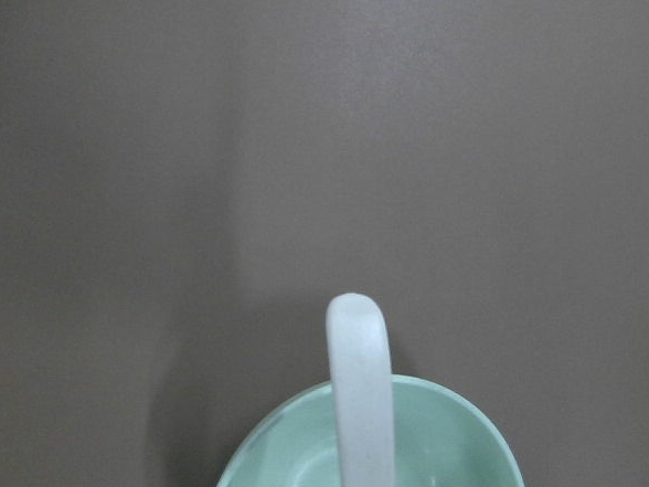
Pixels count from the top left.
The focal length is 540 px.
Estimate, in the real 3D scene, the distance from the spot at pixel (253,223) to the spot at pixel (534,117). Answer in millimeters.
163

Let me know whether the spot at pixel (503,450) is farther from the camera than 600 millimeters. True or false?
false

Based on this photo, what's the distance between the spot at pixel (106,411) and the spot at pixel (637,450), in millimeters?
279

